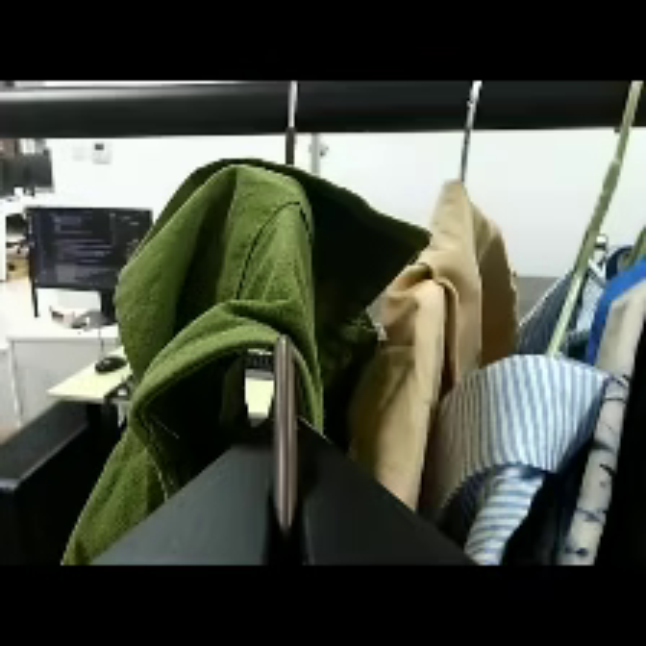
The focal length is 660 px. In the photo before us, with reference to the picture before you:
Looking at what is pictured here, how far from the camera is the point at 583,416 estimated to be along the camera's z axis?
276 millimetres

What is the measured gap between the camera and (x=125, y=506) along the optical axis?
173mm

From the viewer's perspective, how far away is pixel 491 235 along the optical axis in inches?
15.47

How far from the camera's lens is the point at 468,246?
34.8cm

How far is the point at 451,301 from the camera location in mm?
329

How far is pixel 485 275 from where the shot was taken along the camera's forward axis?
1.343 feet

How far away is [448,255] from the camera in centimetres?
33.1
